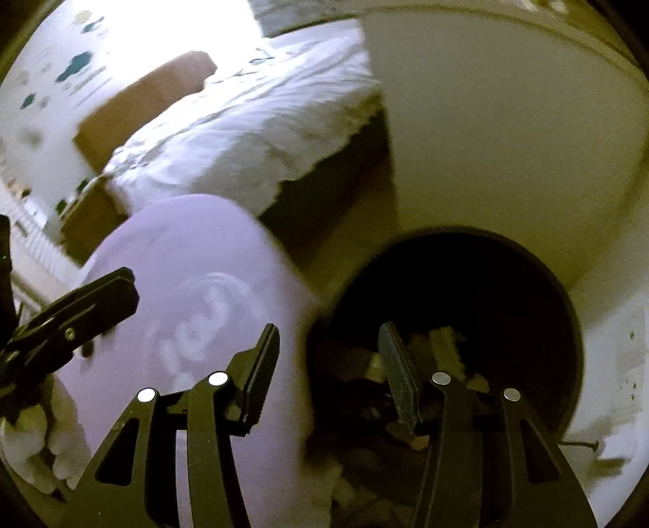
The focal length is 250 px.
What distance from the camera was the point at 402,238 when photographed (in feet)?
0.84

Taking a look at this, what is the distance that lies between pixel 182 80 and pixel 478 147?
102.51 inches

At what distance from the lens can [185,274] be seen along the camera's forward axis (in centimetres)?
22.5

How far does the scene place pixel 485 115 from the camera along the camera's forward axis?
1.021 ft

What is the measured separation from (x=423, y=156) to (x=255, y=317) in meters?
0.49

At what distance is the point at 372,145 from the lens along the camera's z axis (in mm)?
897

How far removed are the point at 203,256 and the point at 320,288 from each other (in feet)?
2.03

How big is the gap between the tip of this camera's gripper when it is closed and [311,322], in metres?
0.06

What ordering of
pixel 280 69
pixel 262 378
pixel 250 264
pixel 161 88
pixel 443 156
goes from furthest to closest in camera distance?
1. pixel 161 88
2. pixel 280 69
3. pixel 443 156
4. pixel 250 264
5. pixel 262 378

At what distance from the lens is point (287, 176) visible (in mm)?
619

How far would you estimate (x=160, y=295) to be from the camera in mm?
221

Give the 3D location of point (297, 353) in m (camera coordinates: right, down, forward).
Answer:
(-0.019, 0.056, 0.161)

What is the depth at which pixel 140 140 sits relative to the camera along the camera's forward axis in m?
1.31

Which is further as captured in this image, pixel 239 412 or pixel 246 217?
pixel 246 217

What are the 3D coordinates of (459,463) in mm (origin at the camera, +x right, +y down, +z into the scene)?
(35, 51, 45)

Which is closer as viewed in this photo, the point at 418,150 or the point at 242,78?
the point at 418,150

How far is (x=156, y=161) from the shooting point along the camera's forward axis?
0.92 meters

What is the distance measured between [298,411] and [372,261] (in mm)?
164

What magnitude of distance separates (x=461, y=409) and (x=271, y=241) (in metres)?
0.20

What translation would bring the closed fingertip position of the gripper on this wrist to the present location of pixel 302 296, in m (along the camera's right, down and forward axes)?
(-0.019, -0.017, 0.066)

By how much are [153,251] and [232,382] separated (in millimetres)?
281

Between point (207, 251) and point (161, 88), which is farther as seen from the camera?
point (161, 88)

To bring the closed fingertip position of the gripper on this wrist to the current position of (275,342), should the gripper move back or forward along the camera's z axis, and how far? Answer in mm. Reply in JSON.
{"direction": "back", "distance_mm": 20}

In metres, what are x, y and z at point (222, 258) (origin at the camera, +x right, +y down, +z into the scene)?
(-0.097, -0.012, 0.221)

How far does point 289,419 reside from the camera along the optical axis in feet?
0.44

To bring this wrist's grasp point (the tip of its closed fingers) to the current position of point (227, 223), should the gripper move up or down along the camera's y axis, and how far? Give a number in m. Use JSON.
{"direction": "up", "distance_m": 0.087}

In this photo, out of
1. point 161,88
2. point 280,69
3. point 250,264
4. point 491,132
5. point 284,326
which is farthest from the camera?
point 161,88
